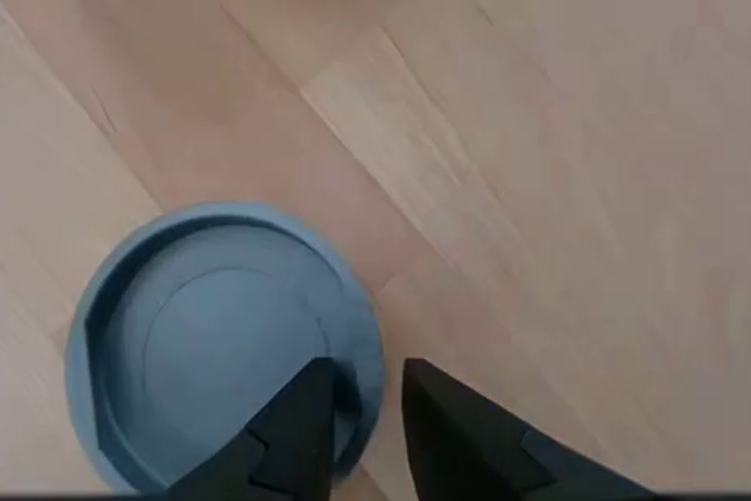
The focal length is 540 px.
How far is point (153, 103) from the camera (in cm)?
14.7
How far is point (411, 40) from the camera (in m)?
0.14
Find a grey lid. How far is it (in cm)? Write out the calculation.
Pixel: (224, 298)
Opposite edges: (66, 356), (378, 334)
Size in the image = √((378 - 66)² + (356 - 334)²) = 313 px
Real size ≈ 6.7 cm
Depth = focal length · real size / size in the image = 540 · 6.7 / 313 = 11.6 cm
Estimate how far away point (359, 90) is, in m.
0.14
